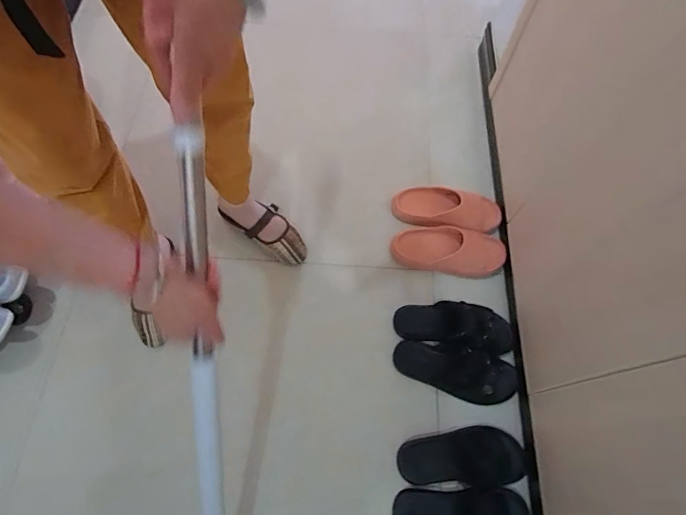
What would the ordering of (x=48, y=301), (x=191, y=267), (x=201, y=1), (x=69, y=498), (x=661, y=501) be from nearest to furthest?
(x=201, y=1) < (x=191, y=267) < (x=661, y=501) < (x=69, y=498) < (x=48, y=301)

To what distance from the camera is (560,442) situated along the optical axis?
27.61 inches

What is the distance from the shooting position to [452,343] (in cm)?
83.7

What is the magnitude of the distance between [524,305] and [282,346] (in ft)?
1.667

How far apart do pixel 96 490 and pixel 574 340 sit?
3.067 feet

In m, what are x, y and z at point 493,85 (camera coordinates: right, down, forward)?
(0.367, -0.420, 1.016)

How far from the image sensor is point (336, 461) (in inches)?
32.53

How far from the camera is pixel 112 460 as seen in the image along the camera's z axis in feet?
2.754

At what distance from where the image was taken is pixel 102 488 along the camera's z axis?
2.684 feet

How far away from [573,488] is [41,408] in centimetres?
99.3

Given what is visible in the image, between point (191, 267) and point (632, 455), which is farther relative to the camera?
point (632, 455)

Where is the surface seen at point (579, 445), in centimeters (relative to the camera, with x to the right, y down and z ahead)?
(38.3, 30.5, 67.5)

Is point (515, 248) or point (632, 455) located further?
point (515, 248)

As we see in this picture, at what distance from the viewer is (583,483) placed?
0.658 metres

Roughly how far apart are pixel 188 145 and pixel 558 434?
0.725 m

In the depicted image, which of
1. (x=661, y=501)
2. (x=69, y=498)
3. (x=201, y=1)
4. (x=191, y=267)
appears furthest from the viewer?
(x=69, y=498)

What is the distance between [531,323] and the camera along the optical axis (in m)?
0.793

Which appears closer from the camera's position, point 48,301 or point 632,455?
point 632,455

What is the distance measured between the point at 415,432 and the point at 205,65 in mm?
748

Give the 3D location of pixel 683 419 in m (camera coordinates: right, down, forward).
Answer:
(0.452, 0.215, 0.553)

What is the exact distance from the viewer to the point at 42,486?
0.790 m

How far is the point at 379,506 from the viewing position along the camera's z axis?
77.4cm

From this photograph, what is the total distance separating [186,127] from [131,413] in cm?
77.4
